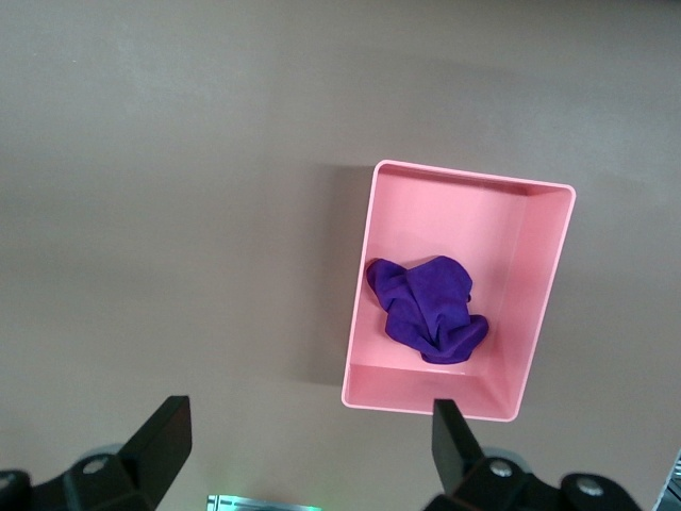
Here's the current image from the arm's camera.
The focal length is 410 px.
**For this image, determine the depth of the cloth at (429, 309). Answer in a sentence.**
The cloth at (429, 309) lies at roughly 22.2 inches from the camera.

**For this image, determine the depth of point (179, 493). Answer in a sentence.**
Point (179, 493) lies at roughly 27.2 inches from the camera.

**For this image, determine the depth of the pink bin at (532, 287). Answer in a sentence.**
The pink bin at (532, 287) lies at roughly 21.4 inches from the camera.

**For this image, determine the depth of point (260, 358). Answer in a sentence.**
Point (260, 358) lies at roughly 24.9 inches from the camera.

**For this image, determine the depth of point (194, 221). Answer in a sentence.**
Point (194, 221) lies at roughly 22.6 inches from the camera.

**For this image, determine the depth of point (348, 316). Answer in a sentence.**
Point (348, 316) lies at roughly 24.4 inches from the camera.

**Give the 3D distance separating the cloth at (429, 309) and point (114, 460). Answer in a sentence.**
The estimated distance from point (114, 460) to the cloth at (429, 309) is 19.2 inches.

